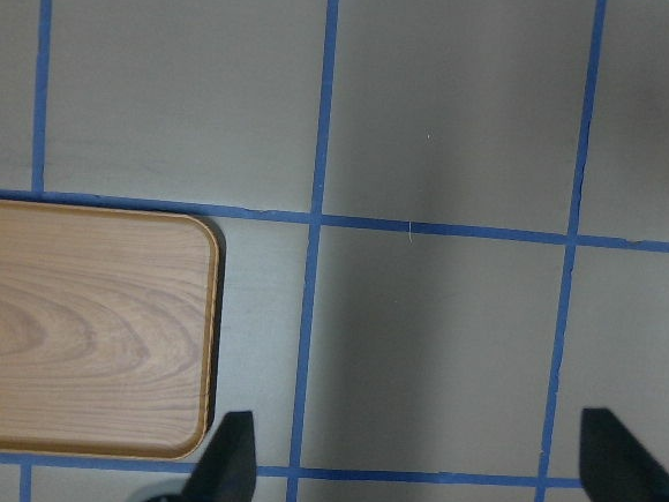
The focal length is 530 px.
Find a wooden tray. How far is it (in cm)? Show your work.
Position in the image: (109, 291)
Edges: (99, 454), (111, 211)
Span in pixels = sqrt((111 - 99)^2 + (454 - 211)^2) = 243 px
Real span: about 22.3 cm
Depth = focal length * real span / span in pixels = 530 * 22.3 / 243 = 48.6 cm
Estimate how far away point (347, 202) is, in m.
0.487
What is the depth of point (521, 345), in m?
0.510
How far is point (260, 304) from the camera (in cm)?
48.8
